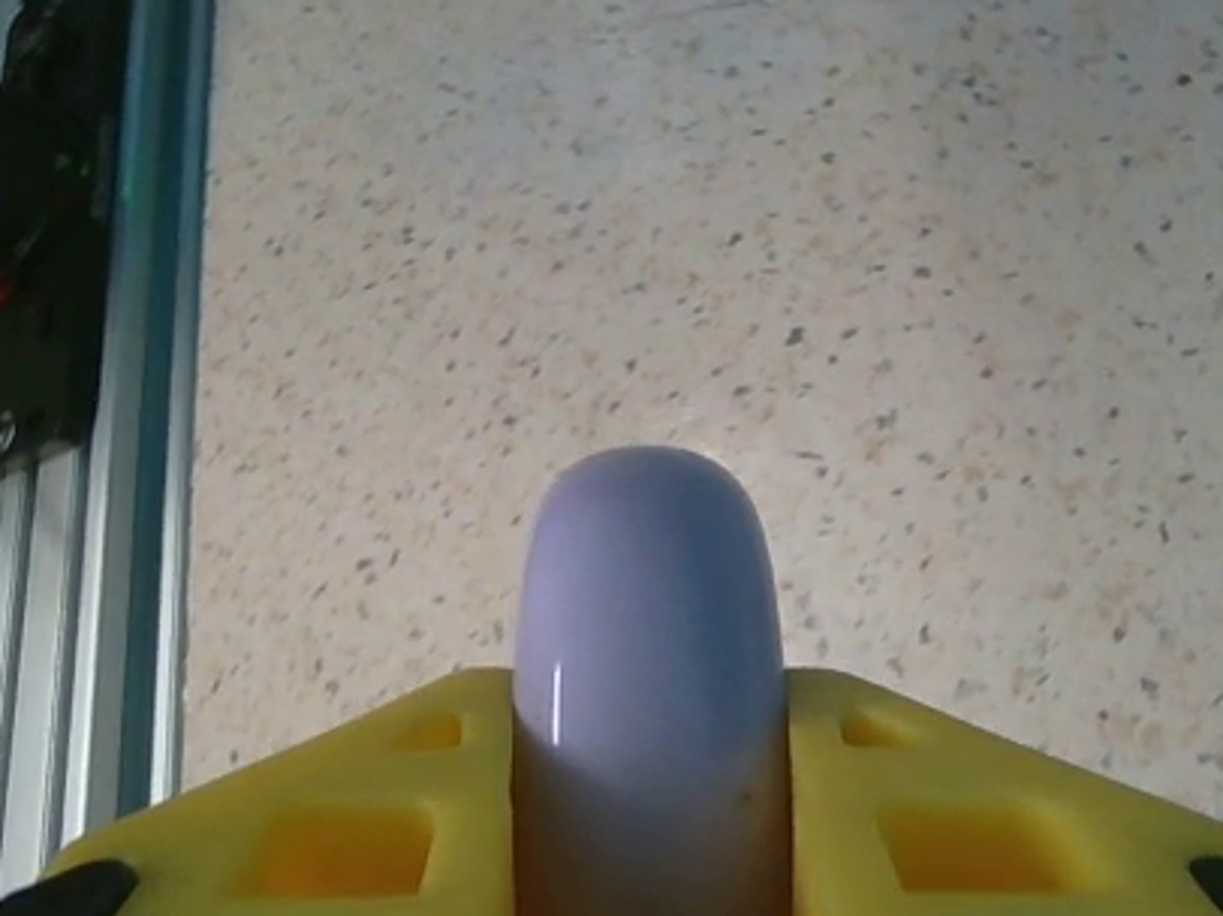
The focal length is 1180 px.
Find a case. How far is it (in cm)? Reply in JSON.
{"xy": [646, 649], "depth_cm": 8.1}
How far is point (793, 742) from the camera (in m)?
0.077
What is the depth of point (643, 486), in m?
0.092
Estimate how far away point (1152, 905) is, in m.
0.058
